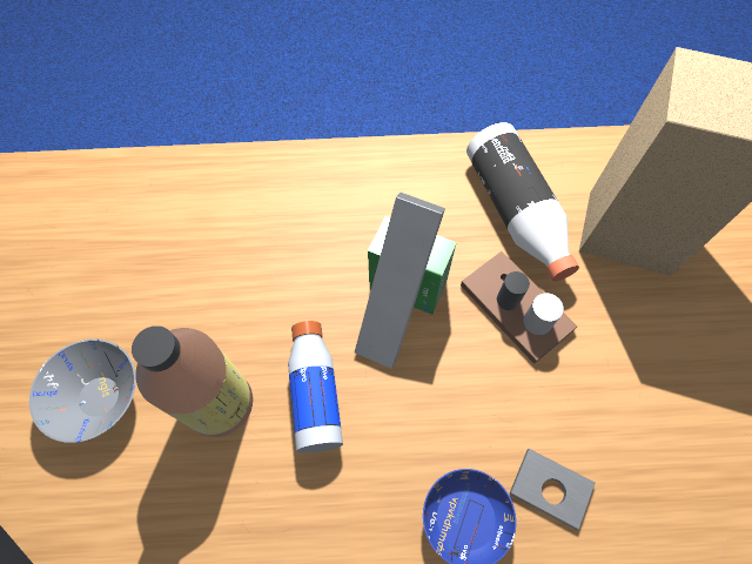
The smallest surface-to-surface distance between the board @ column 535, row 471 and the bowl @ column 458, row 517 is 1.3cm.
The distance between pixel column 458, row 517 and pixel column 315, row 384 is 17.5cm.
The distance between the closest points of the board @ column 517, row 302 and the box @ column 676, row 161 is 7.1cm.
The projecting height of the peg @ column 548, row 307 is 3.9cm.
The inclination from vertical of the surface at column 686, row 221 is 0 deg.
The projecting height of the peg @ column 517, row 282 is 4.3cm.
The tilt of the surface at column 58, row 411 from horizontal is 48 deg.
